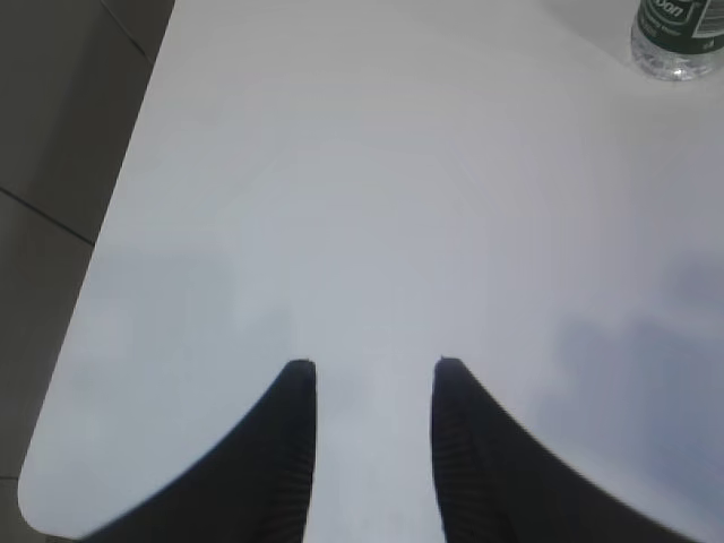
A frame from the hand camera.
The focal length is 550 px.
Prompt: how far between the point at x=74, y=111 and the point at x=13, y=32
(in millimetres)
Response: 152

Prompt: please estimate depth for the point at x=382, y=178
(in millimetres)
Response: 377

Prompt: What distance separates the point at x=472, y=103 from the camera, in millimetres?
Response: 384

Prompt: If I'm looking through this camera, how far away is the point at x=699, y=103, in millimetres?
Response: 350

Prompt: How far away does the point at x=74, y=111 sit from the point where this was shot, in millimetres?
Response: 930

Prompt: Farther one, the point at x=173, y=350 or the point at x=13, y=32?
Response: point at x=13, y=32

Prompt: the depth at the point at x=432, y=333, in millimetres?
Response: 330

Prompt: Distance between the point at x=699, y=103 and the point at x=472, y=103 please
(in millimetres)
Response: 139

